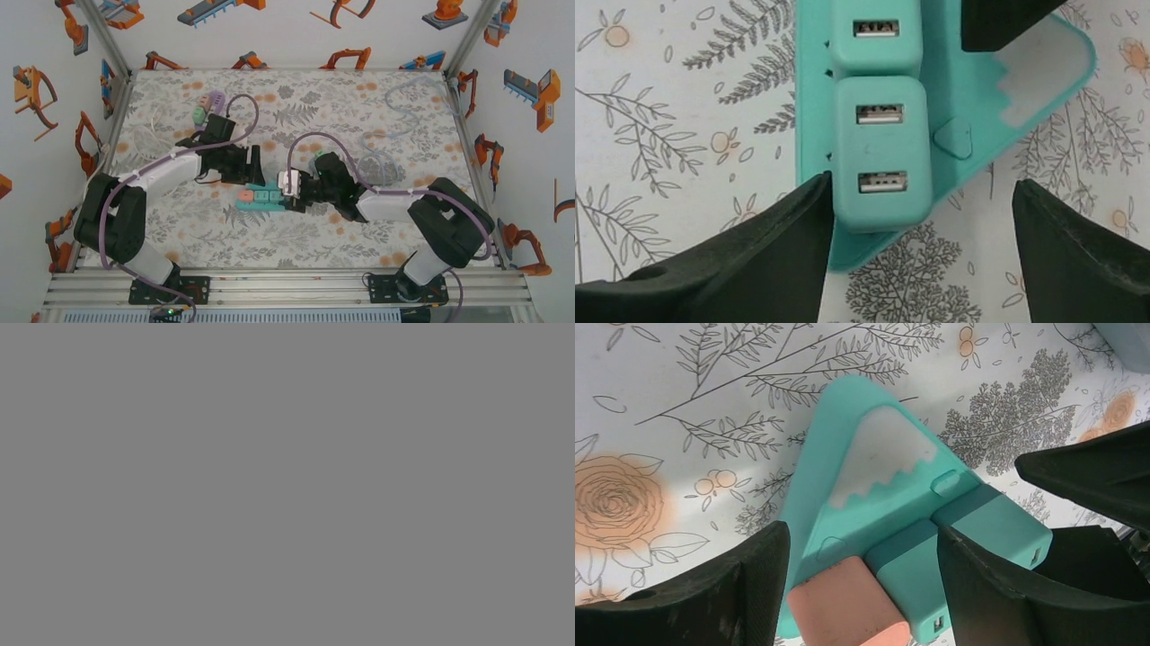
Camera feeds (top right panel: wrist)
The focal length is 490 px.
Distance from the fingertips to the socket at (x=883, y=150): 2.9 cm.
